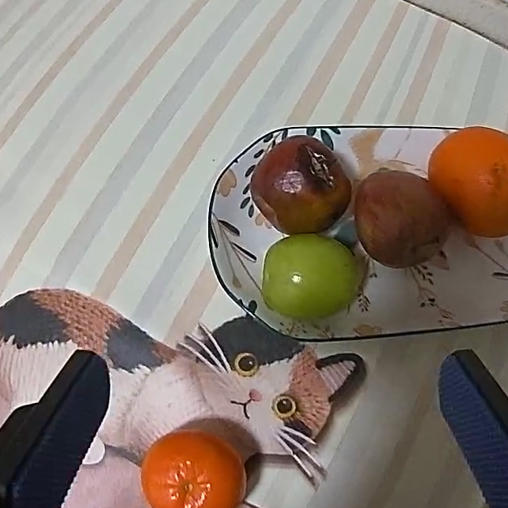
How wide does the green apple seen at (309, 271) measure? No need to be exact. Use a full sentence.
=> The span of the green apple seen at (309, 271) from edge to edge is 61 mm.
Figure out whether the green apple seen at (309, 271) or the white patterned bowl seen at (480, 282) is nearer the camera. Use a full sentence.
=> Looking at the white patterned bowl seen at (480, 282) and the green apple seen at (309, 271), the camera sits closer to the green apple.
